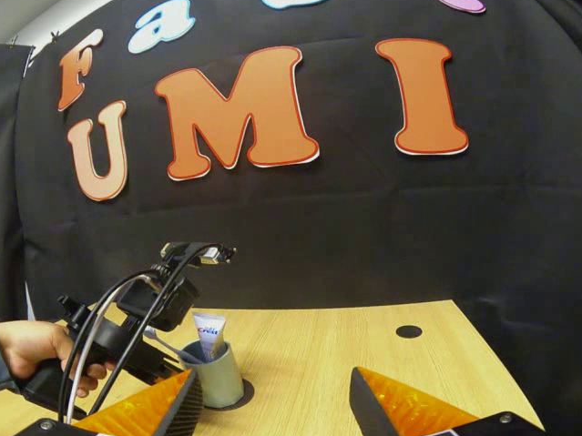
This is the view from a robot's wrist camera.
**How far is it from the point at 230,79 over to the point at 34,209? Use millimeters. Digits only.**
815

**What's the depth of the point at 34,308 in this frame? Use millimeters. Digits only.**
713

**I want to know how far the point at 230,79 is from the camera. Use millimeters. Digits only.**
551

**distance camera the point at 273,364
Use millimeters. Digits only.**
419

